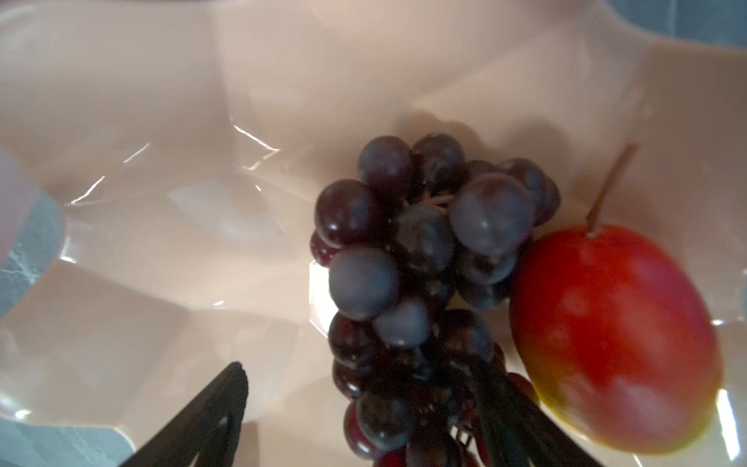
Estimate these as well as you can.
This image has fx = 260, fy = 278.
Gripper needs to go left or right to reach the red mango at (614, 336)?
Horizontally, the red mango at (614, 336) is offset from the gripper to the right.

How far is the red mango at (614, 336) from where the picture was taken, in cm?
From the viewpoint of this photo, the red mango at (614, 336) is 7.4 centimetres away.

camera view, up or down, to get the fingers pointed at the red mango at (614, 336)
From the wrist cam's viewpoint, getting the tool on the red mango at (614, 336) means going up.

